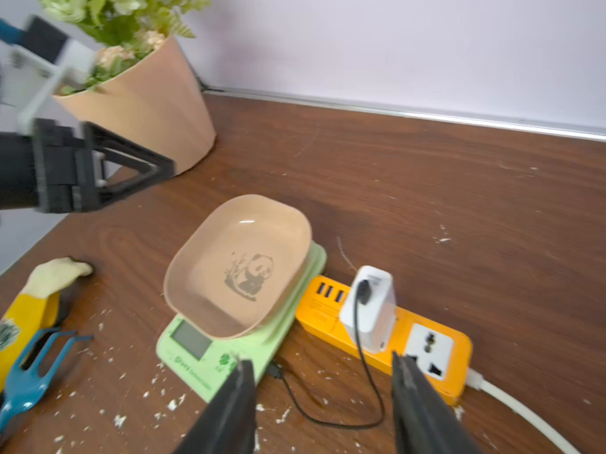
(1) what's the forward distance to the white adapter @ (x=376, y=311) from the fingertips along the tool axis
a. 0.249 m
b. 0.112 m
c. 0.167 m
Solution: b.
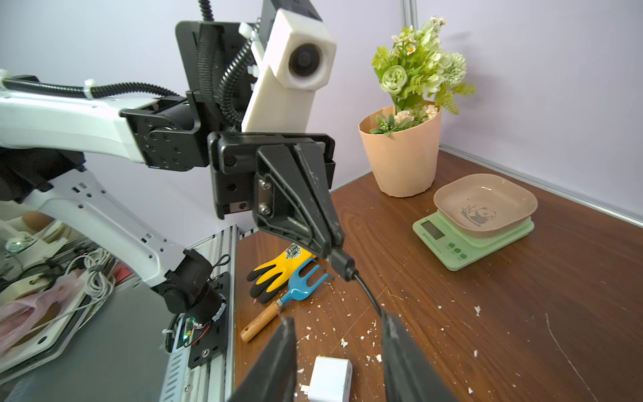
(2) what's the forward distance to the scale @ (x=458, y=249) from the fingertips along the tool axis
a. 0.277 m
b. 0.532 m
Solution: a.
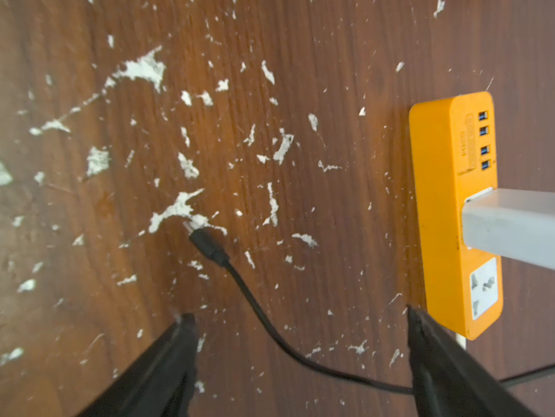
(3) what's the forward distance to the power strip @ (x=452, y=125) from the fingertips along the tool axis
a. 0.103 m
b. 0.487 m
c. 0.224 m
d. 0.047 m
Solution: a.
